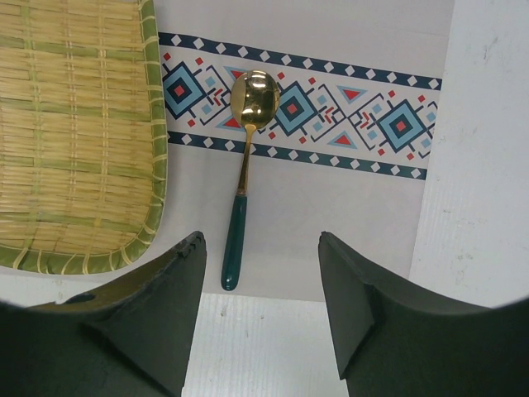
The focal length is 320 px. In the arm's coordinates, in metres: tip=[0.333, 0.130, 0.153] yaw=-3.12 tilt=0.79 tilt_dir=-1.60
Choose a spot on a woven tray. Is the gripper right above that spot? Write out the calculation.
Woven tray: pixel (83, 134)
Spot straight below the gripper: (256, 206)
Error right in the picture ≈ -0.140 m
Error up in the picture ≈ 0.061 m
Picture right, in the arm's axes = (cos(yaw), sin(yaw)) = (cos(-3.12), sin(-3.12)) = (-1.000, -0.022)
Picture up, in the arm's axes = (-sin(yaw), cos(yaw)) = (0.022, -1.000)
Move = error right × picture right + error up × picture up = -0.140 × (-1.000, -0.022) + 0.061 × (0.022, -1.000) = (0.141, -0.058) m
New position = tip + move = (0.333, 0.130) + (0.141, -0.058) = (0.474, 0.072) m
Distance to move = √(0.141² + (-0.058)²) = 0.152 m
Lined up (within 0.02 m)? 0.152 ≥ 0.02, so no
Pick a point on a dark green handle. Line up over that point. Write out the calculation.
Dark green handle: pixel (235, 231)
Spot straight below the gripper: (256, 206)
Error right in the picture ≈ -0.017 m
Error up in the picture ≈ -0.021 m
Picture right, in the arm's axes = (cos(yaw), sin(yaw)) = (cos(-3.12), sin(-3.12)) = (-1.000, -0.022)
Picture up, in the arm's axes = (-sin(yaw), cos(yaw)) = (0.022, -1.000)
Move = error right × picture right + error up × picture up = -0.017 × (-1.000, -0.022) + (-0.021) × (0.022, -1.000) = (0.017, 0.021) m
New position = tip + move = (0.333, 0.130) + (0.017, 0.021) = (0.350, 0.151) m
Distance to move = √(0.017² + 0.021²) = 0.027 m
Lined up before the move (within 0.02 m)? 0.027 ≥ 0.02, so no
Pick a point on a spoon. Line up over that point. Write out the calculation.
Spoon: pixel (254, 91)
Spot straight below the gripper: (256, 206)
Error right in the picture ≈ -0.002 m
Error up in the picture ≈ 0.093 m
Picture right, in the arm's axes = (cos(yaw), sin(yaw)) = (cos(-3.12), sin(-3.12)) = (-1.000, -0.022)
Picture up, in the arm's axes = (-sin(yaw), cos(yaw)) = (0.022, -1.000)
Move = error right × picture right + error up × picture up = -0.002 × (-1.000, -0.022) + 0.093 × (0.022, -1.000) = (0.004, -0.093) m
New position = tip + move = (0.333, 0.130) + (0.004, -0.093) = (0.337, 0.037) m
Distance to move = √(0.004² + (-0.093)²) = 0.093 m
Lined up before the move (within 0.02 m)? 0.093 ≥ 0.02, so no
